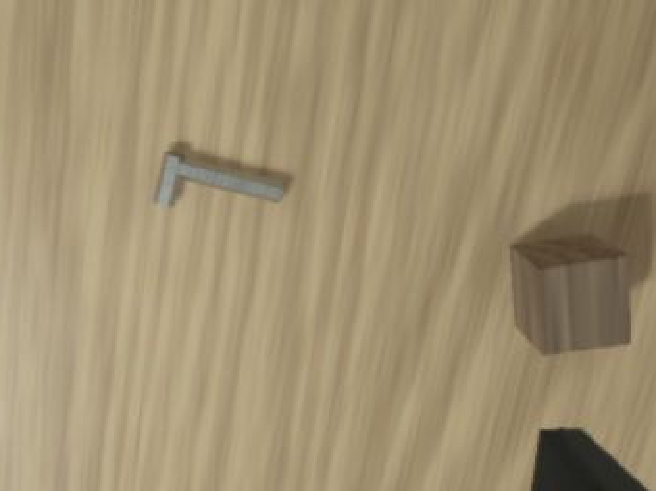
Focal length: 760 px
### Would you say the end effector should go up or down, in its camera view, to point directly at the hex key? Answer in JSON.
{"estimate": "up"}

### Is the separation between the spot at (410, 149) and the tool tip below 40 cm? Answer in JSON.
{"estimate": true}

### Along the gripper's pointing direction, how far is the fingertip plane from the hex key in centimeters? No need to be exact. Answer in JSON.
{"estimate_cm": 15}

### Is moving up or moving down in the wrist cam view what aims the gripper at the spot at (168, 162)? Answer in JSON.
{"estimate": "up"}

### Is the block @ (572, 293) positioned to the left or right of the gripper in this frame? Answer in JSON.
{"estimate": "right"}

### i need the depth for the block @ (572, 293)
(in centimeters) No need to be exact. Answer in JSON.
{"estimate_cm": 24}

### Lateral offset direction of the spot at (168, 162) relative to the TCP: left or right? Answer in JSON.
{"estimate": "left"}

